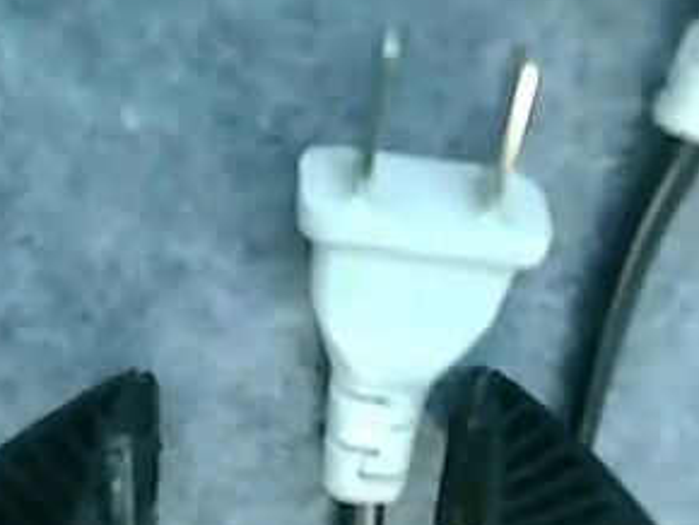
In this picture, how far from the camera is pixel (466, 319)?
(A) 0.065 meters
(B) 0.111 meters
B

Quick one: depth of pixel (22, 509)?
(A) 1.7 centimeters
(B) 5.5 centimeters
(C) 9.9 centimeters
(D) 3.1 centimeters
C

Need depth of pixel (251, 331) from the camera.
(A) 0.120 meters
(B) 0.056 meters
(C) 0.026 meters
A

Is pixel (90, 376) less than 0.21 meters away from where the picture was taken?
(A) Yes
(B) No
A

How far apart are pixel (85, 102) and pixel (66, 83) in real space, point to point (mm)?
3 millimeters

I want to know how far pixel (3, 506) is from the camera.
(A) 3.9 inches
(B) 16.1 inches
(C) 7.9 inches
A

